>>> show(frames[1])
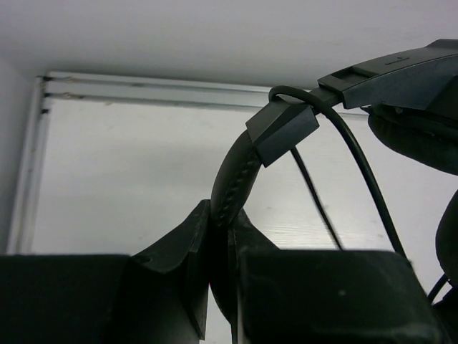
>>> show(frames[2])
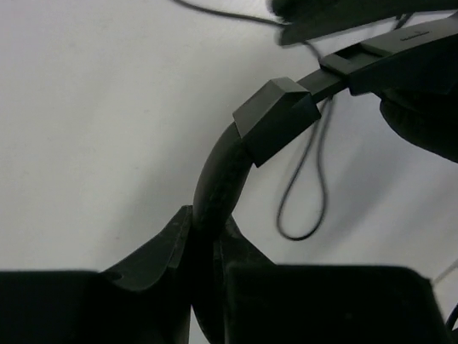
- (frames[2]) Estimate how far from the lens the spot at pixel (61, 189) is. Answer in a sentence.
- The spot at pixel (61, 189) has a depth from the camera of 34.8 cm.
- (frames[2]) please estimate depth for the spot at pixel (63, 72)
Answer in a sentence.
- The estimated depth of the spot at pixel (63, 72) from the camera is 31.3 cm.
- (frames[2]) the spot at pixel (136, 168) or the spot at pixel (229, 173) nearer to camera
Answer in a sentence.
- Of the spot at pixel (136, 168) and the spot at pixel (229, 173), the camera is closer to the spot at pixel (229, 173).
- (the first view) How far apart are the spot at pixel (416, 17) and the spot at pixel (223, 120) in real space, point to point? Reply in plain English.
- Straight-line distance, the spot at pixel (416, 17) to the spot at pixel (223, 120): 30.3 cm.
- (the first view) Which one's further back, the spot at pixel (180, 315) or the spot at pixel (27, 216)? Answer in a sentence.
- Between the spot at pixel (180, 315) and the spot at pixel (27, 216), the object deeper in the scene is the spot at pixel (27, 216).
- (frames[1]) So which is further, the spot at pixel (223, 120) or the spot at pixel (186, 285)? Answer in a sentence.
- In terms of distance to the camera, between the spot at pixel (223, 120) and the spot at pixel (186, 285) the larger belongs to the spot at pixel (223, 120).
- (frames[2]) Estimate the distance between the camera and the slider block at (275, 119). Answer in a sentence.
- The z-distance from the camera to the slider block at (275, 119) is 9.6 cm.
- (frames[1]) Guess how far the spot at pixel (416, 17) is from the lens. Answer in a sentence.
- Looking through the camera, the spot at pixel (416, 17) is about 36.1 cm away.
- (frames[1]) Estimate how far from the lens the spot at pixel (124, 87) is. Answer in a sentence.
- The spot at pixel (124, 87) has a depth from the camera of 49.0 cm.
